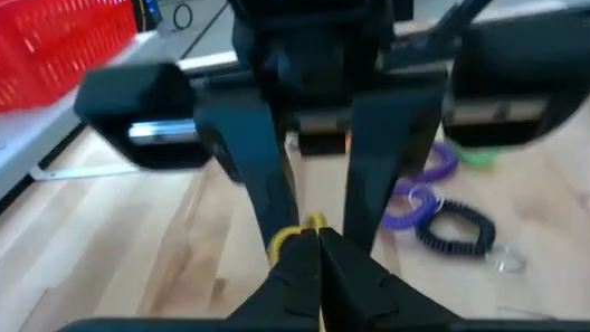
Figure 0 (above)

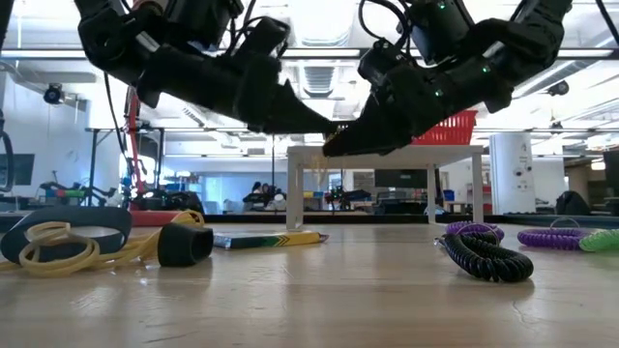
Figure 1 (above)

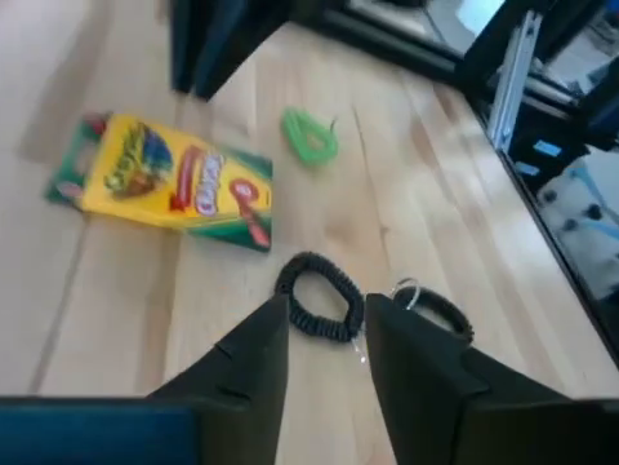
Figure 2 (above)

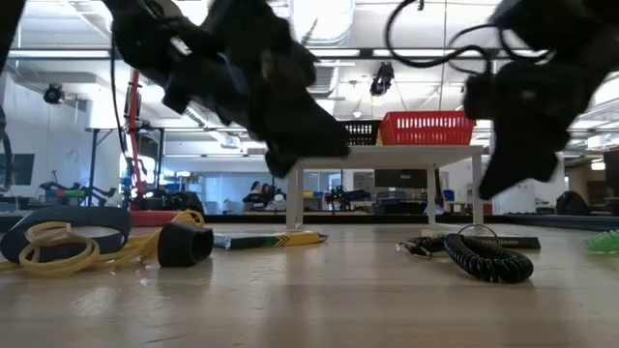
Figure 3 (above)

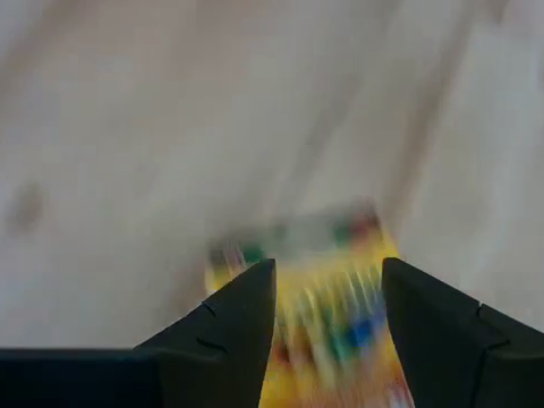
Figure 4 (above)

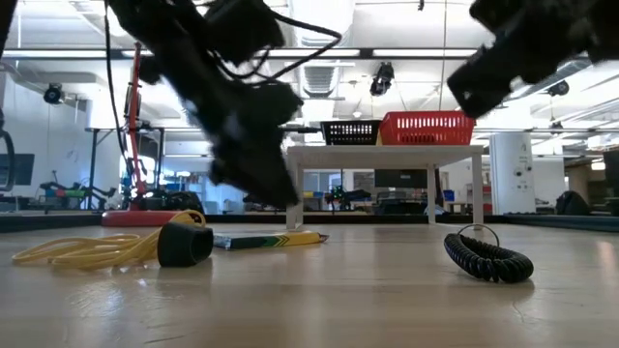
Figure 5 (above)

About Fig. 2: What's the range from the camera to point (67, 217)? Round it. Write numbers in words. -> nineteen centimetres
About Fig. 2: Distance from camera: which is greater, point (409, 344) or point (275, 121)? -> point (275, 121)
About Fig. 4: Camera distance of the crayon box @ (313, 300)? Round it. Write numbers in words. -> thirteen centimetres
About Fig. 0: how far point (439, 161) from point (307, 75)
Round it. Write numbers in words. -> twenty-two centimetres
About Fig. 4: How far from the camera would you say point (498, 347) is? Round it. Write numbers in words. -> six centimetres
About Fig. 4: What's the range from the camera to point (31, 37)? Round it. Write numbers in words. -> sixteen centimetres
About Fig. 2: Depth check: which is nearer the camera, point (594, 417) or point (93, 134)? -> point (594, 417)
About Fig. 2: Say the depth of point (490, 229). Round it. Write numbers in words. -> thirty-five centimetres
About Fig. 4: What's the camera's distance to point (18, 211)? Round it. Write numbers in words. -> fourteen centimetres
